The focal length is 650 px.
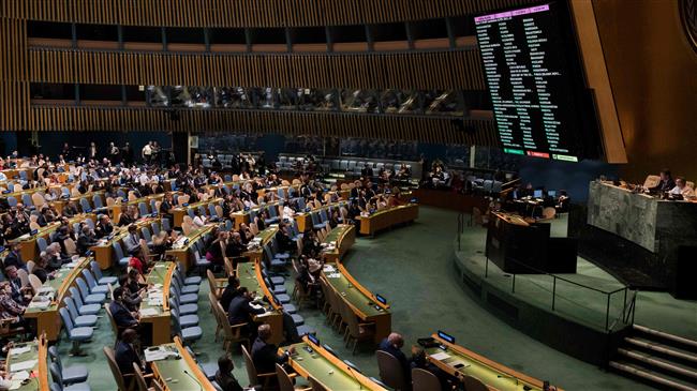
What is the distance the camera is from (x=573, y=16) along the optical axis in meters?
13.9

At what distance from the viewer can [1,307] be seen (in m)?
8.82

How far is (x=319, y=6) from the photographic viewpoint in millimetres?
22906

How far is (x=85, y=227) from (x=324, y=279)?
5281 millimetres

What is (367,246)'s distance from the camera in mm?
16734

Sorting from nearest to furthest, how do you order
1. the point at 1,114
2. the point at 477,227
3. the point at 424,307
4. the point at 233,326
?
1. the point at 233,326
2. the point at 424,307
3. the point at 477,227
4. the point at 1,114

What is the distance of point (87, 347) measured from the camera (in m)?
9.18

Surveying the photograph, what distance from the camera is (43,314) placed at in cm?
872

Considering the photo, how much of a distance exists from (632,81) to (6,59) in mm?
20958

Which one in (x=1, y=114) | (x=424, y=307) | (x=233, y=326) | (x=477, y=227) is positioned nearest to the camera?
(x=233, y=326)

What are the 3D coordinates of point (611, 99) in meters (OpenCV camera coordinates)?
(5.71, -2.09, 14.10)

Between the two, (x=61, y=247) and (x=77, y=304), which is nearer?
(x=77, y=304)

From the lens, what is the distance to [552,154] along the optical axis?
13516 millimetres

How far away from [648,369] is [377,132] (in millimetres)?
15891

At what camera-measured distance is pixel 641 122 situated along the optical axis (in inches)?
536

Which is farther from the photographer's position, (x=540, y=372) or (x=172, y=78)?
(x=172, y=78)

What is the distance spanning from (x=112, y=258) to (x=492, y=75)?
8888 millimetres

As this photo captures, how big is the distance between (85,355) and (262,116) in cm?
1751

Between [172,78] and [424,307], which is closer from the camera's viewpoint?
[424,307]

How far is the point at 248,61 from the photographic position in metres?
24.6

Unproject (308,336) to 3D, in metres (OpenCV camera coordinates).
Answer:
(-0.51, 1.79, 8.21)

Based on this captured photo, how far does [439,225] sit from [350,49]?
7.58 meters

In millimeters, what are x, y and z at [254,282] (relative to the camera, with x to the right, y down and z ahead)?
(-1531, 1417, 10609)
